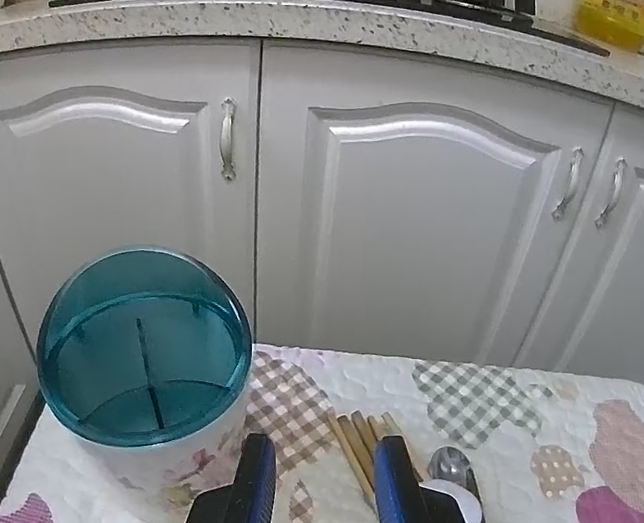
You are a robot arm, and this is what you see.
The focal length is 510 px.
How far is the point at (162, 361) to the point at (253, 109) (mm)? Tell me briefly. Around 395 mm, point to point.
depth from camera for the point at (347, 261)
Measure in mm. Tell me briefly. Its depth is about 718 mm.
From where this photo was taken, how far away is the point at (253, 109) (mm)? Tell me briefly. The camera is 594 mm from the point at (253, 109).
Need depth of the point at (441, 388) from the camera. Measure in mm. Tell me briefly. Maybe 406 mm.
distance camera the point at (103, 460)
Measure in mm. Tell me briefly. That's 224 mm.
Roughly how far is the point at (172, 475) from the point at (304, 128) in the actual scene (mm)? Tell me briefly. About 464 mm apart.
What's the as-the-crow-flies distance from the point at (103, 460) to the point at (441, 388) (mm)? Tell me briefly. 279 mm or so.
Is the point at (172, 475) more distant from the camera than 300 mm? No.
